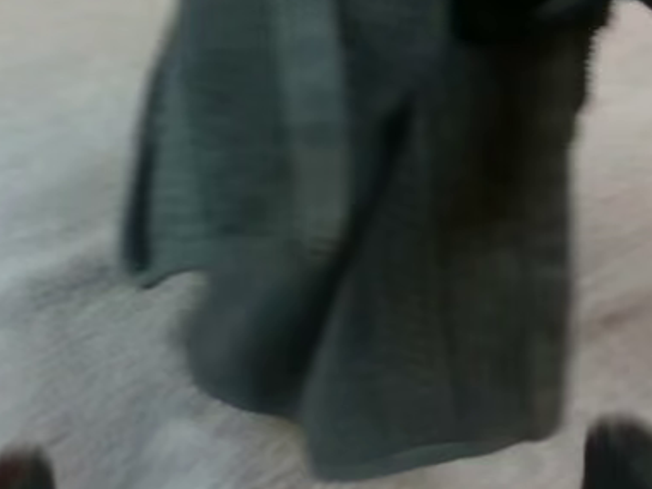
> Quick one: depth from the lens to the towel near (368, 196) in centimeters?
30 centimetres, roughly.
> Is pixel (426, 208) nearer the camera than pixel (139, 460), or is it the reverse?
Looks like pixel (426, 208).
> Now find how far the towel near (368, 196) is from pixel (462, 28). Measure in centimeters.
Roughly 5 centimetres in a straight line.
